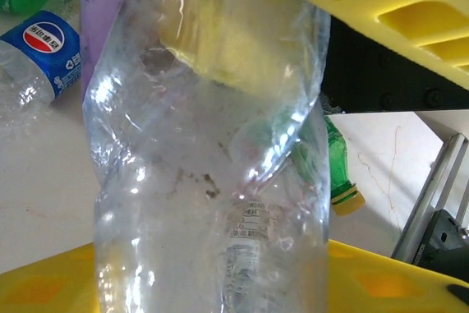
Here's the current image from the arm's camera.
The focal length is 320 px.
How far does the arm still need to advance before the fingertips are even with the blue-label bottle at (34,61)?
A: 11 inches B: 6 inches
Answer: B
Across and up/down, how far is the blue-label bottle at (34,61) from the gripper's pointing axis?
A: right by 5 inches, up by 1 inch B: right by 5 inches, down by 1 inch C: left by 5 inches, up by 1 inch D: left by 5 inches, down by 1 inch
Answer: C
